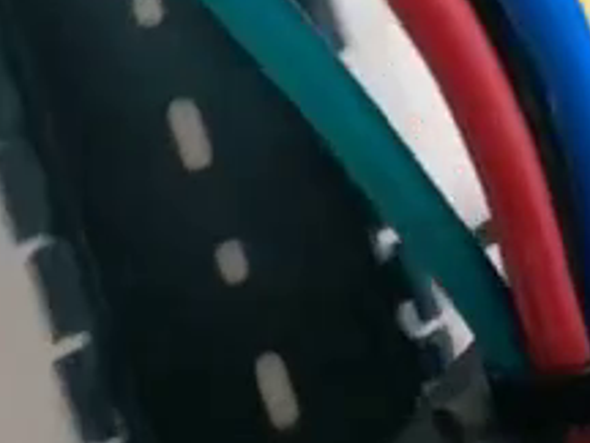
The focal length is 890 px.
Of pixel x=211, y=102 and pixel x=446, y=433, the shallower in depth is pixel x=446, y=433.
Of pixel x=203, y=438 and pixel x=454, y=261, the shallower in depth is pixel x=454, y=261.
Of pixel x=386, y=263 and pixel x=400, y=203, the shallower in depth is pixel x=400, y=203.
Along the camera's viewing axis, pixel x=517, y=307 is eight centimetres out.
